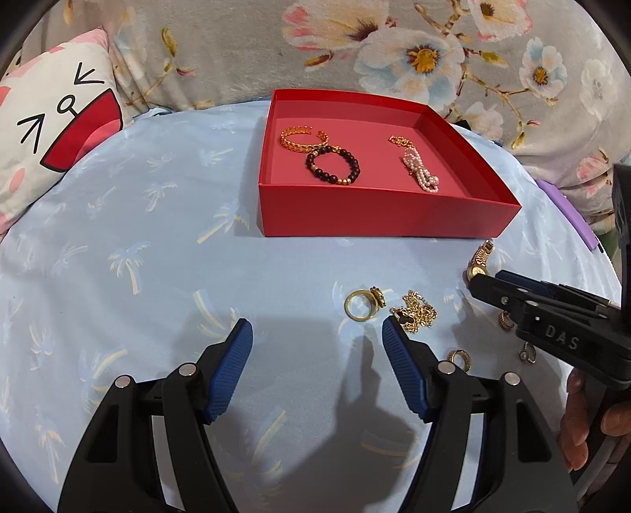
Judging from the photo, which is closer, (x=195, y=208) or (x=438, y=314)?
(x=438, y=314)

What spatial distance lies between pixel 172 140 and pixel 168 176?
96mm

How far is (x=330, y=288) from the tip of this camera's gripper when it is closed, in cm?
3.0

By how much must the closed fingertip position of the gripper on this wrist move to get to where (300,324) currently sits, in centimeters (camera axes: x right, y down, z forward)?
(-0.8, 0.4, 0.6)

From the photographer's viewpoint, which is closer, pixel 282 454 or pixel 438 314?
pixel 282 454

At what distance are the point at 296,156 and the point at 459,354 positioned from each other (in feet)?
0.789

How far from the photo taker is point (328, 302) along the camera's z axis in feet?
0.488

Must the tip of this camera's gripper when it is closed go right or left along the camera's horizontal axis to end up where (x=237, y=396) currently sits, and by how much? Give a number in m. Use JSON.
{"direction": "left", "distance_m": 0.039}

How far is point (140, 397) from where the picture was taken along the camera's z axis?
0.184ft

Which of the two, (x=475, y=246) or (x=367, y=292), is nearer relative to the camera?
(x=367, y=292)

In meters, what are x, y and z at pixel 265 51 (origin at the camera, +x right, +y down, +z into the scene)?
(-0.090, -0.369, 0.315)

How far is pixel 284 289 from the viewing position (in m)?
0.151

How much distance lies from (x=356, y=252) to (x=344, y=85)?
15.36 inches

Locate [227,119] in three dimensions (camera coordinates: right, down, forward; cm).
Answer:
(-14.0, -21.6, 32.3)

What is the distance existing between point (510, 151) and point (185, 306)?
703 mm

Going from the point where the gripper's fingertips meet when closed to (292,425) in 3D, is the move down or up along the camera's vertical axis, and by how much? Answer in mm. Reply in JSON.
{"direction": "down", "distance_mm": 48}

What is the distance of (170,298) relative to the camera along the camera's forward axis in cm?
13.5

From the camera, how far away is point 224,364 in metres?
0.078

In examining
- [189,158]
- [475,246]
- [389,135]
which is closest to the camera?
[475,246]

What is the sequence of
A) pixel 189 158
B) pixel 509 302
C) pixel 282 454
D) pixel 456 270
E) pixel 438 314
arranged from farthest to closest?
pixel 189 158 > pixel 456 270 > pixel 438 314 > pixel 509 302 > pixel 282 454

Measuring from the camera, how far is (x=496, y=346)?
0.133 m

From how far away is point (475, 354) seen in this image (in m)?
0.129

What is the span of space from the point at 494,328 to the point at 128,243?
0.990ft

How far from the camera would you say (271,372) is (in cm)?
11.5

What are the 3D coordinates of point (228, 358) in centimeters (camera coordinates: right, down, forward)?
(-3.3, 3.9, 8.3)

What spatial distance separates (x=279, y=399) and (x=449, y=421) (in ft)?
0.277

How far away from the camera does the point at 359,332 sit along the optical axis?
137 millimetres
